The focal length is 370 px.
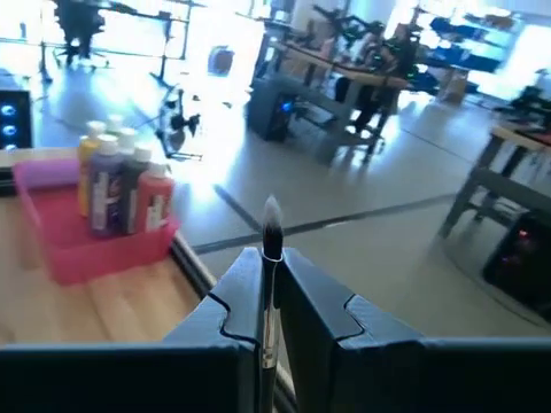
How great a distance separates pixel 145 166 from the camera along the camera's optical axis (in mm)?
527

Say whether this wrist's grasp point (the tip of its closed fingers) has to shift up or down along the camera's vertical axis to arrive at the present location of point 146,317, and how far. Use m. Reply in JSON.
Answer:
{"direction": "down", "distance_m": 0.127}

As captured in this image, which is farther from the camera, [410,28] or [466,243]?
[410,28]

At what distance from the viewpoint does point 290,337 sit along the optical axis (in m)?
0.09

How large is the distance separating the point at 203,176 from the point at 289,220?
73.5 cm

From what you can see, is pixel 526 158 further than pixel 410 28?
No

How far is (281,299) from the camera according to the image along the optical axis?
0.10 metres

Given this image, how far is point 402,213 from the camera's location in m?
2.96

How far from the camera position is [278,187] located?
2.83 metres

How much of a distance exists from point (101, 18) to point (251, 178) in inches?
99.32

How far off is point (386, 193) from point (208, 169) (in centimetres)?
150.8

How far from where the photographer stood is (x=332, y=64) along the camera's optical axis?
3.26 meters

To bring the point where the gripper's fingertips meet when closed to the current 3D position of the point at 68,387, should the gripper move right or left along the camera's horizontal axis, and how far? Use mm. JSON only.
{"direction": "left", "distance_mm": 20}

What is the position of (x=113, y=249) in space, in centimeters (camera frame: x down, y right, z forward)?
(5.9, -22.3, 49.3)

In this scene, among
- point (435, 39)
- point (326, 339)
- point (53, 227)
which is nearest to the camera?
point (326, 339)

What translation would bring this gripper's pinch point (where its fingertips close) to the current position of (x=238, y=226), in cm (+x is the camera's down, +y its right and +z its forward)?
(10.3, -23.0, 213.5)

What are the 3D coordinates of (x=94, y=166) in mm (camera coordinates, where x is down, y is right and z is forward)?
(-58, -263, 520)

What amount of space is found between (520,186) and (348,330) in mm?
2767

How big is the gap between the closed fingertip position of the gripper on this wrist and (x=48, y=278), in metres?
0.49

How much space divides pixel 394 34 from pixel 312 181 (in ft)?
5.41

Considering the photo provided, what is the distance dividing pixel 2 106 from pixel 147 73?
275.8cm

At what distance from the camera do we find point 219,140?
340.0cm

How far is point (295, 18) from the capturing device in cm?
365.5

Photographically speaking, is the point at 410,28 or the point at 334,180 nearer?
the point at 334,180

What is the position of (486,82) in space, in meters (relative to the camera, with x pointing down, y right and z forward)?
(-1.537, 2.584, 4.798)

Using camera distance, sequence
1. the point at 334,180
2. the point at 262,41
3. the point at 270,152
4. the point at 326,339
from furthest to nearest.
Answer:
1. the point at 262,41
2. the point at 270,152
3. the point at 334,180
4. the point at 326,339

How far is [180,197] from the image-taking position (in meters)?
2.35
